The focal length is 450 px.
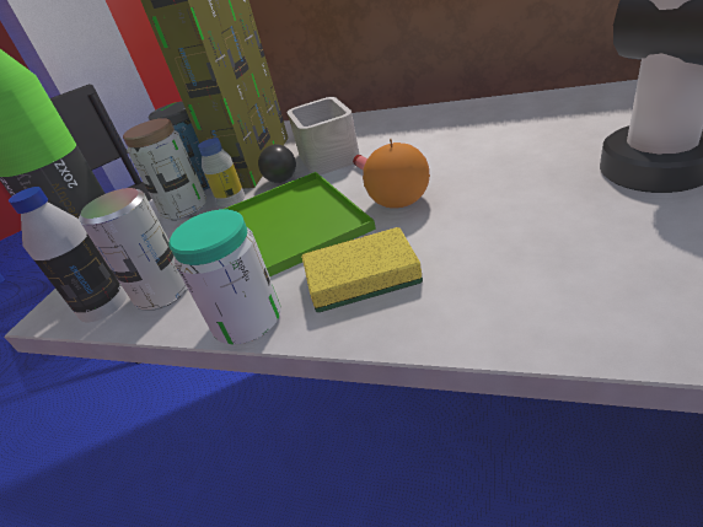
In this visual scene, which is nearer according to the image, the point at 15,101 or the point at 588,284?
the point at 588,284

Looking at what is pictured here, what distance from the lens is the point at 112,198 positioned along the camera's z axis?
0.455m

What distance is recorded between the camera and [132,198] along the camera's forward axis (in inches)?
17.49

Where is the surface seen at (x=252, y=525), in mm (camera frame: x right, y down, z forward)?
(-245, 646, 1108)

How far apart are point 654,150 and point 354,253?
1.088 ft

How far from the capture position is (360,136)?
2.536 feet

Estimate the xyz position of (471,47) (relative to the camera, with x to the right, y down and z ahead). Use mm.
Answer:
(225, -409, 866)

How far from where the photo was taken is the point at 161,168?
1.991 feet

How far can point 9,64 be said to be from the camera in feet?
1.459

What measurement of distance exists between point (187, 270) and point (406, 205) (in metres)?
0.279

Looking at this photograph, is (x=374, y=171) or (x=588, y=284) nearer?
(x=588, y=284)

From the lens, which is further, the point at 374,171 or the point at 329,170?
the point at 329,170

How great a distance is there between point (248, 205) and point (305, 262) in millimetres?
217

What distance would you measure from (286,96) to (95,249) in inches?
25.67

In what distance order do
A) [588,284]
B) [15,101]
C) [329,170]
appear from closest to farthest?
[588,284]
[15,101]
[329,170]

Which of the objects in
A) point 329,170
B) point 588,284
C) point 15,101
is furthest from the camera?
point 329,170

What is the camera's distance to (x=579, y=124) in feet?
2.130

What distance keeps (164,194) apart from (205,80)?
0.165 metres

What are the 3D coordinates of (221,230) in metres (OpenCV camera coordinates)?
(-0.109, -0.028, 0.378)

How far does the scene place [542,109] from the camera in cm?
71.3

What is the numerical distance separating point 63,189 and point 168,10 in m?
0.256

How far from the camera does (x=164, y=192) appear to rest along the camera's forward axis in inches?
24.64

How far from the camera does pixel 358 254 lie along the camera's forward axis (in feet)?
1.511
